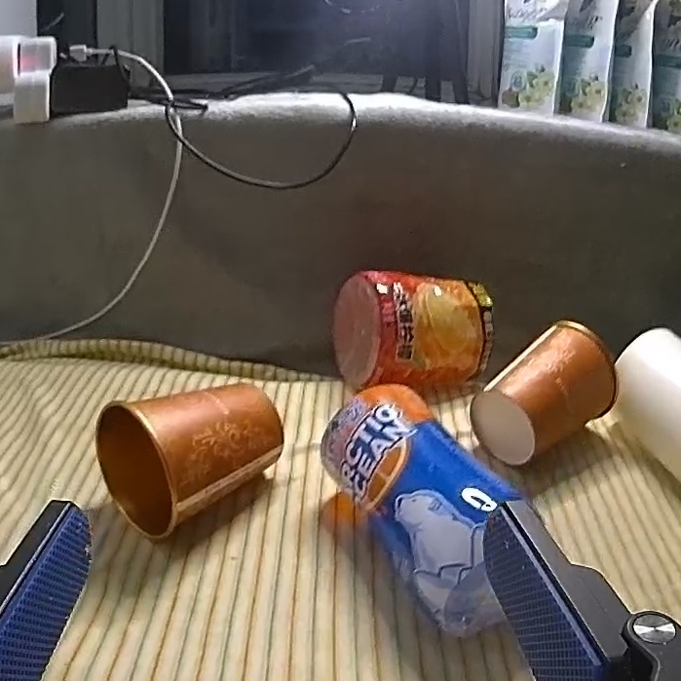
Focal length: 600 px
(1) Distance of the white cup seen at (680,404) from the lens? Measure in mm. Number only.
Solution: 305
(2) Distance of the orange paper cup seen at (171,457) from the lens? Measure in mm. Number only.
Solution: 270
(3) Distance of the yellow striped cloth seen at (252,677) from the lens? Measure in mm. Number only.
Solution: 221
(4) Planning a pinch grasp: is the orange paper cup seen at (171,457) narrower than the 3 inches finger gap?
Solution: yes
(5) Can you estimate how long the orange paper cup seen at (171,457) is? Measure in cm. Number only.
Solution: 10.2
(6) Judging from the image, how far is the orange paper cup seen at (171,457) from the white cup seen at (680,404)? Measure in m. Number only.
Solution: 0.292
